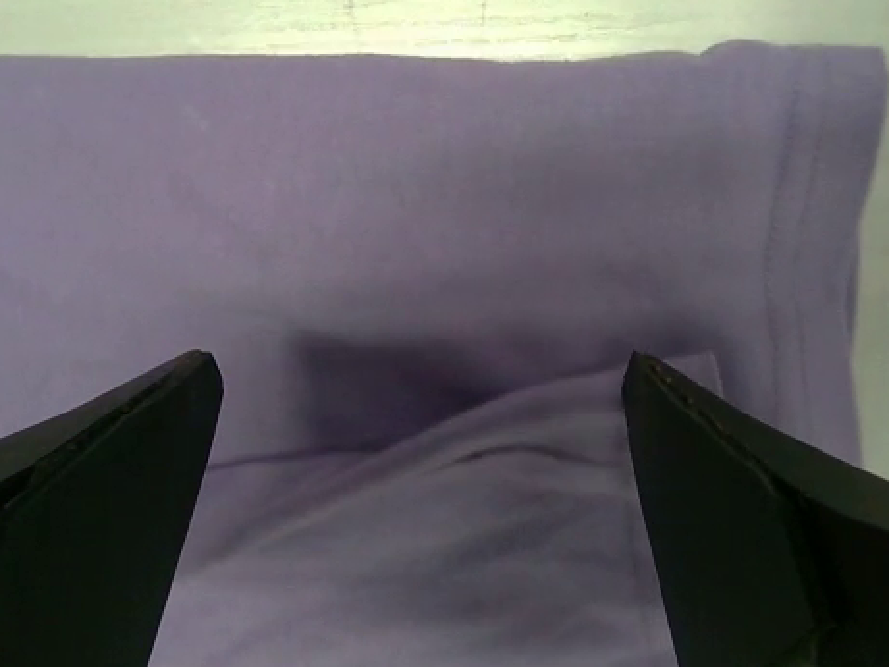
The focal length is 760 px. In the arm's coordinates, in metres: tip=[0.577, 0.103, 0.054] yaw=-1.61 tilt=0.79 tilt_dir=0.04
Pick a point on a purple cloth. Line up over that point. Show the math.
Purple cloth: pixel (402, 243)
Going straight down, the gripper lands at: (437, 343)
Offset right in the image ≈ -0.009 m
Offset up in the image ≈ 0.024 m
Image right, in the arm's axes = (cos(yaw), sin(yaw)) = (cos(-1.61), sin(-1.61)) = (-0.039, -0.999)
Image up, in the arm's axes = (-sin(yaw), cos(yaw)) = (0.999, -0.039)
Move = offset right * image right + offset up * image up = -0.009 * (-0.039, -0.999) + 0.024 * (0.999, -0.039) = (0.024, 0.008) m
Target = tip + move = (0.577, 0.103) + (0.024, 0.008) = (0.601, 0.111) m
Length of the move = sqrt(0.024^2 + 0.008^2) = 0.025 m
Lined up before the move (within 0.02 m)? 0.025 >= 0.02, so no
